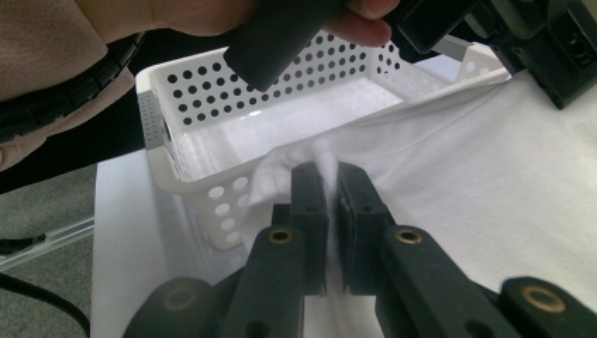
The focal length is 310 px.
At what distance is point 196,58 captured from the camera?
27.7 cm

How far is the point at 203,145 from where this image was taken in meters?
0.299

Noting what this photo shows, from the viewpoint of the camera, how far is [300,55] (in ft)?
1.056

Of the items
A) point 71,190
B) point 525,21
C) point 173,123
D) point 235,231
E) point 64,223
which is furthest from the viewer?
point 71,190

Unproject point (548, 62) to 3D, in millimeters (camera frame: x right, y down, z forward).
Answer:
(90, -38, 109)

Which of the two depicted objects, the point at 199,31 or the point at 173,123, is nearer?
the point at 199,31

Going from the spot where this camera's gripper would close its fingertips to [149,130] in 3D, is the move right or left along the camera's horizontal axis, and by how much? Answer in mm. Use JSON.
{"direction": "left", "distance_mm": 104}

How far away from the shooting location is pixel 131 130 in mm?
1058

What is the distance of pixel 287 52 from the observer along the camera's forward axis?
0.124 metres

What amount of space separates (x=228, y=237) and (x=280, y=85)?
0.627 ft

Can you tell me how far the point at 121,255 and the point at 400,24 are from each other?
223 mm

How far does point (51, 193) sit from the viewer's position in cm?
121.0

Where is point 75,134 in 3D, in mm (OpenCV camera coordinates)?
(-777, -118, 1060)

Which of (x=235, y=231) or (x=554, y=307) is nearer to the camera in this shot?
(x=554, y=307)

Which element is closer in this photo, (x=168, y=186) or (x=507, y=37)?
(x=507, y=37)

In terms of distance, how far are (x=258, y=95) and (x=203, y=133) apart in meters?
0.070

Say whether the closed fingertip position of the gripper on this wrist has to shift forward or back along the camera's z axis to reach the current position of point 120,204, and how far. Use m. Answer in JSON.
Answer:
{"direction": "forward", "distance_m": 0.137}

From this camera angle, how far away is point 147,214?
0.240 metres

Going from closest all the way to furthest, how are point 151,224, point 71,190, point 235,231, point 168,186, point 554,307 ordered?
point 554,307 → point 168,186 → point 235,231 → point 151,224 → point 71,190

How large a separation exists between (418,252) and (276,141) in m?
0.244

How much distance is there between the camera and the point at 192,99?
0.295m

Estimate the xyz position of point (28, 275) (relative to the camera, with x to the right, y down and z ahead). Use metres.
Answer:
(-0.858, 0.342, 0.969)

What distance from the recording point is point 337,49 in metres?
0.338

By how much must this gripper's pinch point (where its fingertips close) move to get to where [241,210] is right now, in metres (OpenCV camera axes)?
(-0.043, 0.019, 0.074)

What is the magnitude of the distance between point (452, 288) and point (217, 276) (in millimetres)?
172

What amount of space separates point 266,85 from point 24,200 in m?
1.516

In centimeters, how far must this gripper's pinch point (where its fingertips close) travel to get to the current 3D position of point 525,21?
9.9
